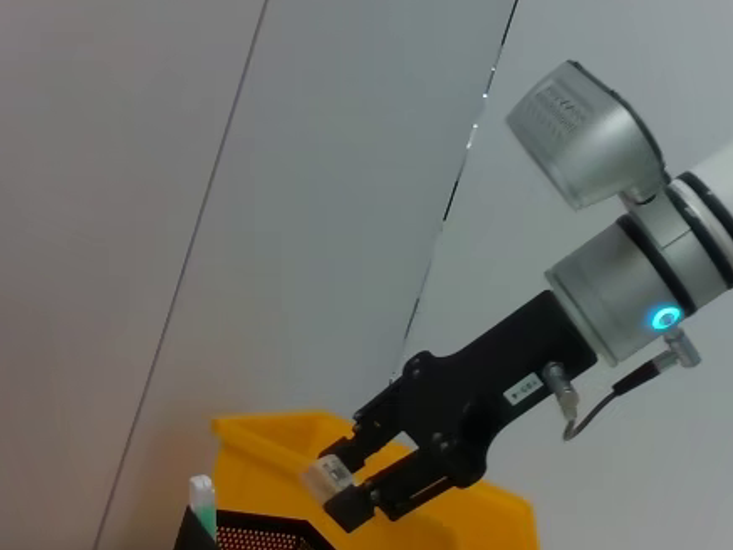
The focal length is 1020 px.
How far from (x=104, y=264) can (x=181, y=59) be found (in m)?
0.129

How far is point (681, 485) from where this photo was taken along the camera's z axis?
91.1 centimetres

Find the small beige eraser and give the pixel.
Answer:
(329, 473)

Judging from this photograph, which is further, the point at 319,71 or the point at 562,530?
the point at 562,530

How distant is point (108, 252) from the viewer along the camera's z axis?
607mm

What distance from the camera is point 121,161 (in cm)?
59.4

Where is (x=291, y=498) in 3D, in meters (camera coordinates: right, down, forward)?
(-0.047, 0.140, 0.639)

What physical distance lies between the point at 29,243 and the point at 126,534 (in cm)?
25.1

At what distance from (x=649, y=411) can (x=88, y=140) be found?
22.91 inches

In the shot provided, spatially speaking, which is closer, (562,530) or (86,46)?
(86,46)

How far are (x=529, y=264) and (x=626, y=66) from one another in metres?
0.207

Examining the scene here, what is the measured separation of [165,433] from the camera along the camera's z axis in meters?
0.713

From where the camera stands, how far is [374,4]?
30.60 inches

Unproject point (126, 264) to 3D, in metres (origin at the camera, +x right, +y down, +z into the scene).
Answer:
(-0.144, -0.006, 0.624)

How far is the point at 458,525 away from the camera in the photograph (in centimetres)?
71.7

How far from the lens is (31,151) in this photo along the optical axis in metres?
0.536

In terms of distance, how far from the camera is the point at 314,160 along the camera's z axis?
771mm

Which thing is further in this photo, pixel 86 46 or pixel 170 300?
pixel 170 300
